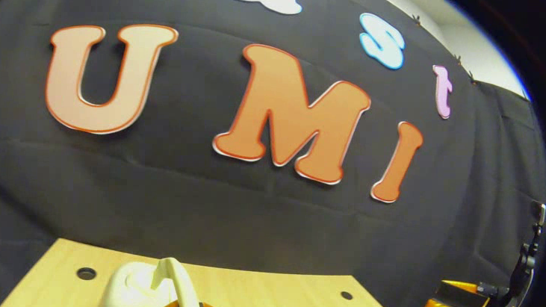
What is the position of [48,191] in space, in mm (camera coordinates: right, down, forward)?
(-591, 86, 427)

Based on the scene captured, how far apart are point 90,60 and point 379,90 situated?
2.532ft

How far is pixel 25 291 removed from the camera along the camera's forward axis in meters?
0.220

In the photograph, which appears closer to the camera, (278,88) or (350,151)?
(278,88)

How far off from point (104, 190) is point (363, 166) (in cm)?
74.3

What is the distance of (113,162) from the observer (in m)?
0.482

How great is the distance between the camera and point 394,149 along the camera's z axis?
739 millimetres

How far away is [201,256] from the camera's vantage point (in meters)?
0.630

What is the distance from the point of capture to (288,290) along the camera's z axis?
68.5 cm

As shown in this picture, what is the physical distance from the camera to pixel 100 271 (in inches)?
17.24

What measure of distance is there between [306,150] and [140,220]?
1.627 ft

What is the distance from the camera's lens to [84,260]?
0.448 metres

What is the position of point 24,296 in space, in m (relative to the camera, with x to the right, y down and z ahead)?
(-0.520, 0.335, 0.207)

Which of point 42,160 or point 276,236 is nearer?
point 42,160

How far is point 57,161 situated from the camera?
0.425m

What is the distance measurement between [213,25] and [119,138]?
0.385 m

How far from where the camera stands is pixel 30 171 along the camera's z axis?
15.47 inches

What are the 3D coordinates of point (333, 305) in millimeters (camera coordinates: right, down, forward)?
(259, 554, 656)

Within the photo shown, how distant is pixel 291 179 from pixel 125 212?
1.517 feet

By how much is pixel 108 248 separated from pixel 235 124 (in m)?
0.561
